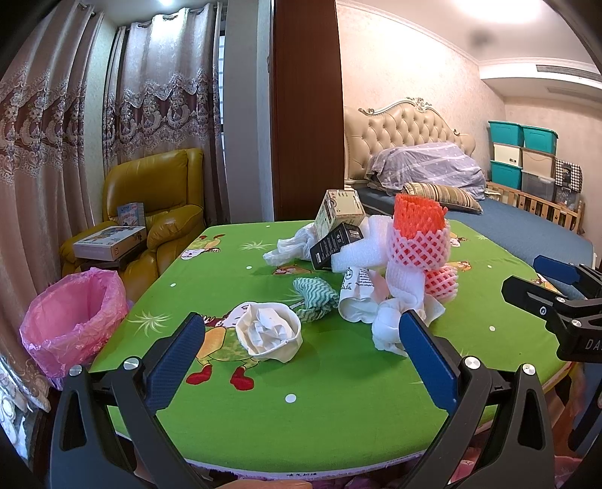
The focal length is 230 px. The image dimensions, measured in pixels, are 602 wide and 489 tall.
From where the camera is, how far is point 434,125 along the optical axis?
80.09 inches

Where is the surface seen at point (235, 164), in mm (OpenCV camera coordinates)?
(-478, -589, 1515)

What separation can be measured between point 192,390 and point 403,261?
0.26 metres

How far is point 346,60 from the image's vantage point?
5.584ft

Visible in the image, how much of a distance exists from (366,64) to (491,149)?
239.2cm

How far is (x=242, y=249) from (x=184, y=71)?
71.08 inches

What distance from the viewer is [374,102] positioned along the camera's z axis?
190.3 cm

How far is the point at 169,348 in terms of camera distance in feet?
0.25

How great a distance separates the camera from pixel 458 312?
0.880 ft

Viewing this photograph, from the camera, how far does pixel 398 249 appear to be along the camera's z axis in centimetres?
23.7

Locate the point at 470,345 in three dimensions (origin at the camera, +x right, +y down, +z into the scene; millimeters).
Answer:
(202, 117, 209)

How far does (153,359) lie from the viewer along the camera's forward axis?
6.7 cm

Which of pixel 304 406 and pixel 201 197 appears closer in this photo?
pixel 304 406

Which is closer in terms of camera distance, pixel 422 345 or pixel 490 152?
pixel 422 345

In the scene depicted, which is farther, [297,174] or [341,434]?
[297,174]

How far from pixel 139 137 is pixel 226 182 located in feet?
3.04

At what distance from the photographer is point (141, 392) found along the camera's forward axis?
2.05 inches

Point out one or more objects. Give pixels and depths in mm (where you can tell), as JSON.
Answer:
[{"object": "green cartoon cloth", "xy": [339, 395], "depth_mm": 183}, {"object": "pink-lined bin", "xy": [72, 312]}, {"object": "crumpled white paper cup", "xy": [269, 331], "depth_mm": 227}, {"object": "beige carton", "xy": [339, 213], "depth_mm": 327}, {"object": "green zigzag cloth", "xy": [314, 299], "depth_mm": 276}, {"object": "brown wooden pillar", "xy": [307, 113], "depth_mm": 743}]
